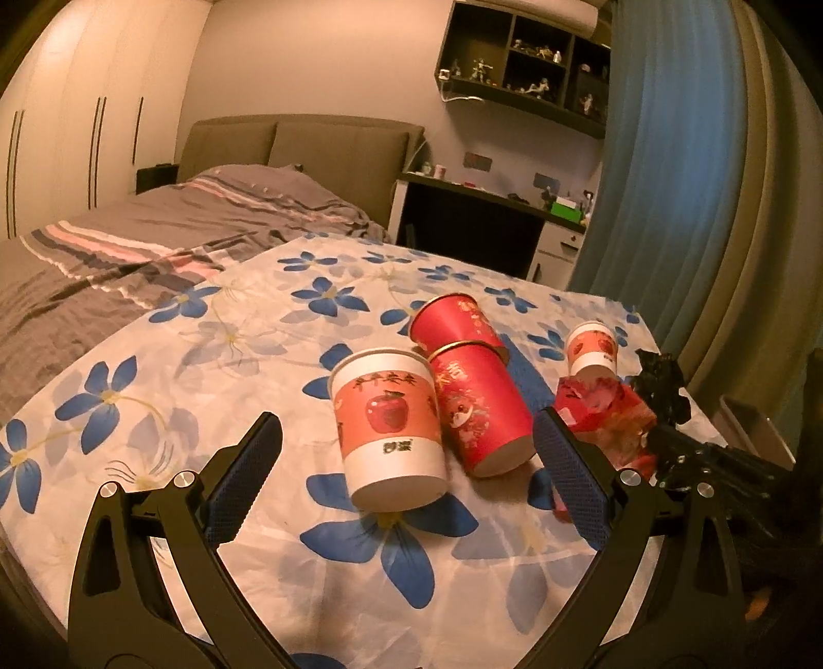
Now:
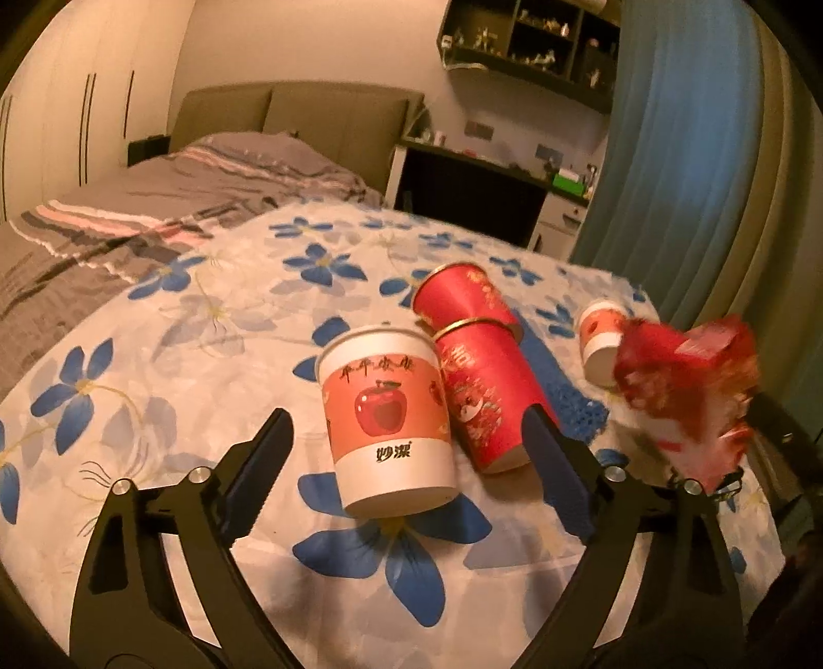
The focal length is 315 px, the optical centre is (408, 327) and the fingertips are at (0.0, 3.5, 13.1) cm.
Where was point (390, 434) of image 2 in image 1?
[395, 432]
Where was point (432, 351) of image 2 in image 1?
[428, 371]
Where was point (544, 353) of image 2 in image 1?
[532, 374]
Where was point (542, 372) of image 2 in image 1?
[529, 391]
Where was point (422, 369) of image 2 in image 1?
[421, 384]
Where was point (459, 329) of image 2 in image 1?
[451, 350]
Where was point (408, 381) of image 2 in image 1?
[410, 392]
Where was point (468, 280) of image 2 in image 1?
[458, 309]
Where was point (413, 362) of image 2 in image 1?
[414, 378]
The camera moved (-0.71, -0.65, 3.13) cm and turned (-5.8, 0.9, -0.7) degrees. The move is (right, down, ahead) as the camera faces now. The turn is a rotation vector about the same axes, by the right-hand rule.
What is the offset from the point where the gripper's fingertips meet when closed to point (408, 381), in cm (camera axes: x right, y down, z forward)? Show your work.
Match in image 1: (410, 392)
Lens distortion: small
With the camera's turn undone = (410, 392) rotated by (5.8, -0.9, 0.7) degrees = (404, 359)
Shift in y = 359 − 381 = -22 px
Pixels from centre = 359 − 327 = 32 px
Depth = (focal length × move down − pixels from centre × move ahead) ÷ shift = (315 × (-0.65) − 32 × 3.13) ÷ (-22) = (-204.75 − 100.16) ÷ (-22) = -304.91 ÷ (-22) = 13.9 cm
Right of the camera = (x − centre x) × depth ÷ focal length = (408 − 408) × 13.9 ÷ 315 = 0.0 cm
Down from the camera = (y − centre y) × depth ÷ focal length = (381 − 327) × 13.9 ÷ 315 = 2.4 cm
Offset = (right, down, depth) − fingertips = (0.0, 2.4, 13.9) − (0.0, 3.5, 13.1) = (0.0, -1.1, 0.8) cm
Between the fingers? maybe
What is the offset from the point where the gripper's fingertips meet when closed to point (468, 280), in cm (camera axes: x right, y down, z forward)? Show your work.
Match in image 1: (458, 309)
Lens distortion: small
With the camera's turn undone = (458, 309) rotated by (5.8, -0.9, 0.7) degrees = (454, 277)
Shift in x = 454 − 468 = -14 px
Pixels from centre = 454 − 408 = 46 px
Depth = (focal length × move right − pixels from centre × move ahead) ÷ shift = (315 × (-0.71) − 46 × 3.13) ÷ (-14) = (-223.65 − 143.98) ÷ (-14) = -367.63 ÷ (-14) = 26.3 cm
Right of the camera ≈ 5.1 cm
Down from the camera ≈ -4.1 cm
Offset = (right, down, depth) − fingertips = (5.1, -4.1, 26.3) − (0.0, 3.5, 13.1) = (5.1, -7.6, 13.2) cm
Between the fingers? no
